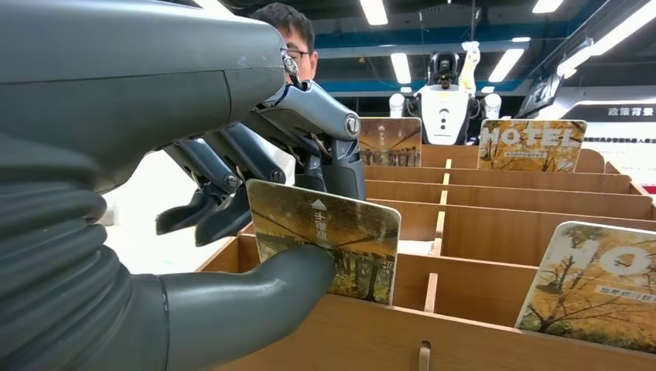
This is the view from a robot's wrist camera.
How far from the camera would you say pixel (x=507, y=318) is?
5.4 inches
Quick one: depth of pixel (x=439, y=344)?
4.5 inches
How far into the scene is pixel (x=242, y=263), counting from the camera?
7.4 inches
Estimate the camera's range to pixel (x=544, y=229).
6.8 inches
I want to know how far pixel (x=441, y=72) is from the camera.
83.4 inches
How far does pixel (x=625, y=356) lie from the point of view of this shot?
3.8 inches
So how far away from us is pixel (x=575, y=141) in this picture?
7.9 inches
Using depth, how far is pixel (x=544, y=229) from pixel (x=507, y=318)?
2.4 inches
